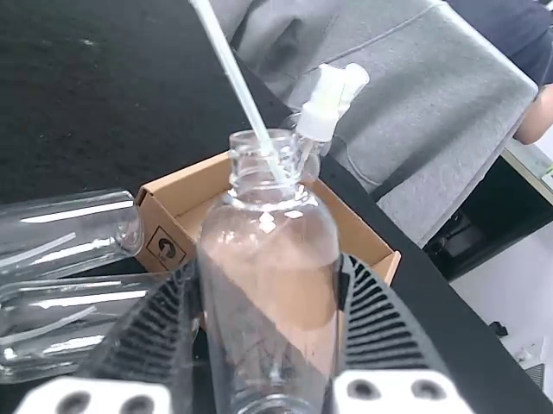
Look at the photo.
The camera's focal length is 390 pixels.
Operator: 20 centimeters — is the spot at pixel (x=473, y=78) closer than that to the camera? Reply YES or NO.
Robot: NO
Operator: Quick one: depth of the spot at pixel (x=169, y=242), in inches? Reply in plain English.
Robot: The spot at pixel (x=169, y=242) is at a depth of 9.3 inches.
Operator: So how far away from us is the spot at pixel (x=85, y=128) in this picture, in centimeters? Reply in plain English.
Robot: The spot at pixel (x=85, y=128) lies at roughly 29.7 centimeters from the camera.
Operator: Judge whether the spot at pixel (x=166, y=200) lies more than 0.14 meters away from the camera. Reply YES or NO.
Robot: YES
